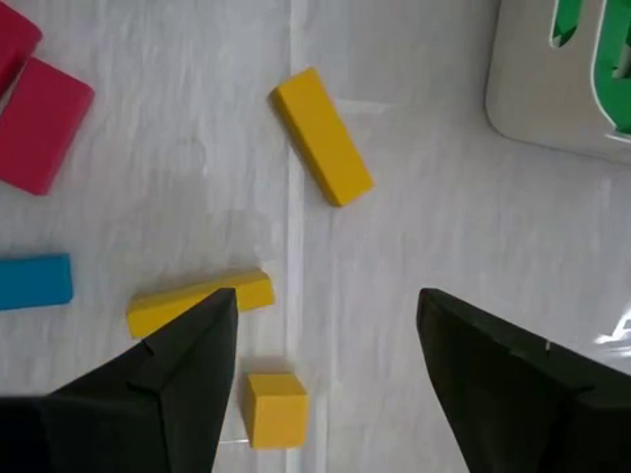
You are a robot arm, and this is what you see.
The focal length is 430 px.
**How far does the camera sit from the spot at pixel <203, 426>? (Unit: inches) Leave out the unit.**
3.0

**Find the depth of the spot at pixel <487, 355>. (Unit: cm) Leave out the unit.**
7.9

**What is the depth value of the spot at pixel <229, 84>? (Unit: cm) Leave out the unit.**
23.6

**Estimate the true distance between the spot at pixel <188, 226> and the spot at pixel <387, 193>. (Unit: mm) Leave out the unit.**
123

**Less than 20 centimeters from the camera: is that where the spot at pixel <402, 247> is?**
nope

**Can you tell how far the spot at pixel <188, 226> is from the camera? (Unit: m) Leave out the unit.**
0.236

